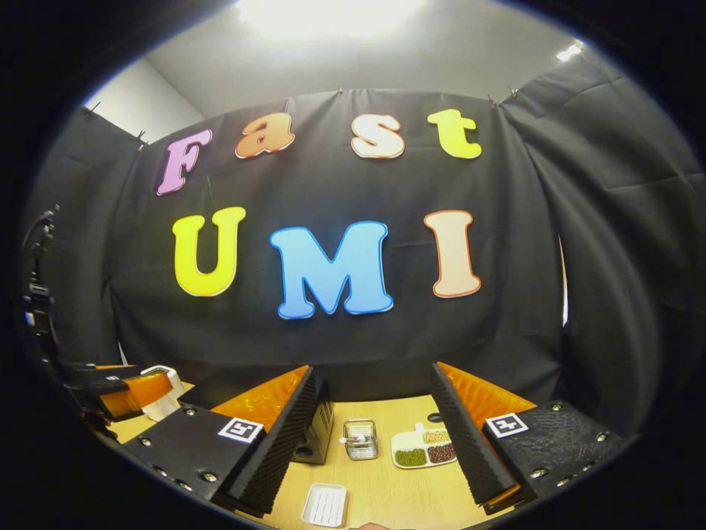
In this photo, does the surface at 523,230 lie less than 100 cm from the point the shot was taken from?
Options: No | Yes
Yes
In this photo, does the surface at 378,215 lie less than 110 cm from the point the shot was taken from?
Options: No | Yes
Yes
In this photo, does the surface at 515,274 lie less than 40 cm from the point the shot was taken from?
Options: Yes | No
No
